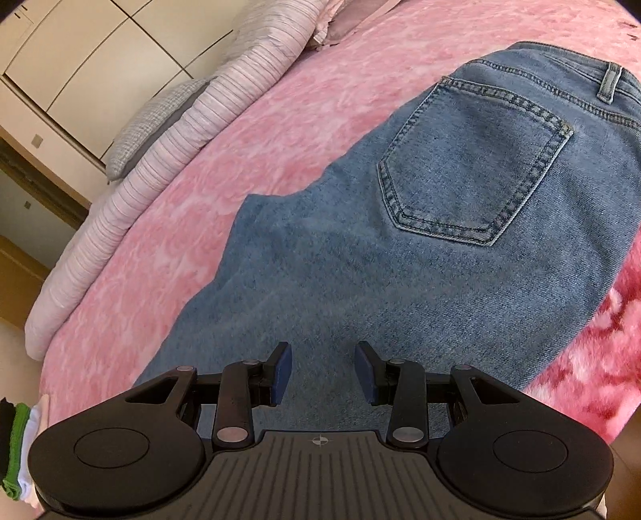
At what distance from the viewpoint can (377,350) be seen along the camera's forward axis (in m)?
0.157

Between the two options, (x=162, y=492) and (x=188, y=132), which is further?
(x=188, y=132)

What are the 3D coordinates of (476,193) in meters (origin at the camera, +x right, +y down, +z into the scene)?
(0.093, -0.052, 0.159)

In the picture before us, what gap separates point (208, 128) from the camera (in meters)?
0.647

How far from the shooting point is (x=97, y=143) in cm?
152.7

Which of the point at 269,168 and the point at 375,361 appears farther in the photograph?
the point at 269,168

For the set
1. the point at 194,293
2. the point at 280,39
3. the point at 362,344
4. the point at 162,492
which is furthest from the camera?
the point at 280,39

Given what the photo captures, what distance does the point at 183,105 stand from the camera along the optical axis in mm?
667

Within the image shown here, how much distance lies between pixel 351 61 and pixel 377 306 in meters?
0.591

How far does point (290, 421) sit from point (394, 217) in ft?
0.476

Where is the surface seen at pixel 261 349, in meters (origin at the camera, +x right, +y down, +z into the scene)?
(-0.043, 0.048, 0.202)

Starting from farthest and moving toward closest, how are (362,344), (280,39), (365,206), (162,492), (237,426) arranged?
1. (280,39)
2. (365,206)
3. (362,344)
4. (237,426)
5. (162,492)

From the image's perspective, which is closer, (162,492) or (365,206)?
(162,492)

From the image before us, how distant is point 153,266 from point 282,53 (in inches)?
23.53

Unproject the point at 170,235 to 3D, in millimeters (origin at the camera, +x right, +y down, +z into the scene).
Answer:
(-288, -85, 508)

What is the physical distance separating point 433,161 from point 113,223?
78.9 cm

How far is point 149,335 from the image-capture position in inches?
14.24

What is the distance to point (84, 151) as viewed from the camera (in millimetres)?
1492

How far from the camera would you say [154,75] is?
1464 millimetres

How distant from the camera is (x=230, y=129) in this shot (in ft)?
2.124

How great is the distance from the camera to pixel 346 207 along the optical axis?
218 millimetres

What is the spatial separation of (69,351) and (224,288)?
691 mm

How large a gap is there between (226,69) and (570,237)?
825 mm
